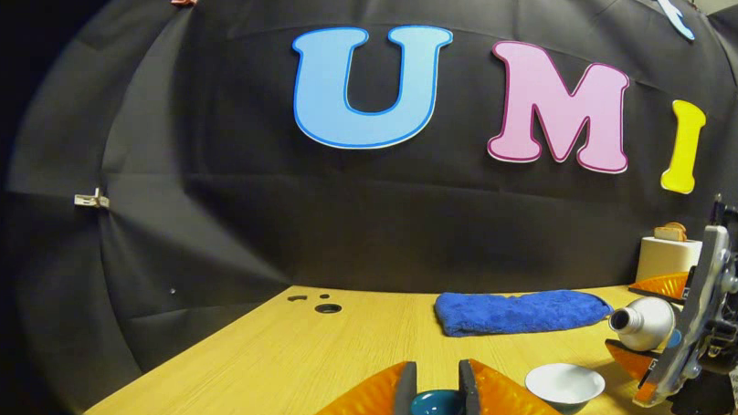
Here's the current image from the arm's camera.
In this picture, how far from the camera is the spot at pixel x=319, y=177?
58.6 cm.

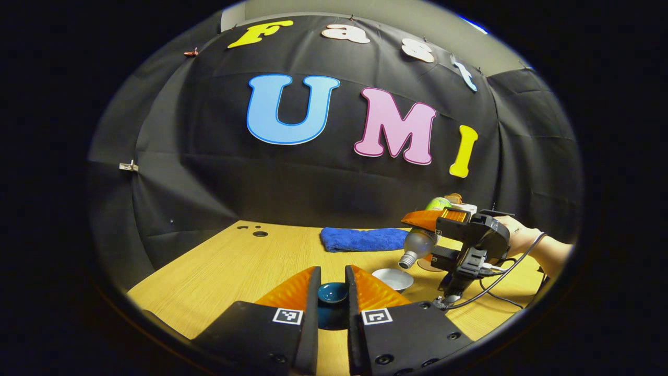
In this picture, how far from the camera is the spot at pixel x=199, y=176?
46.6 cm.

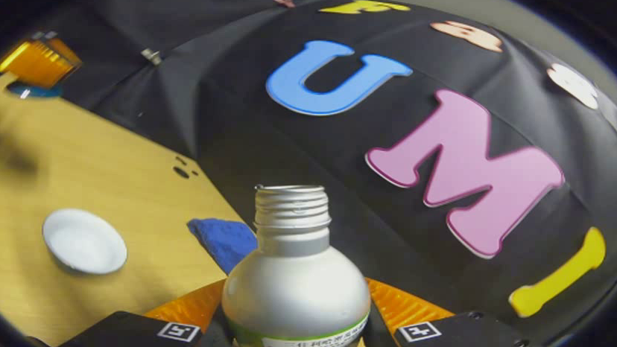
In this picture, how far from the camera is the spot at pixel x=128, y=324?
5.6 cm.

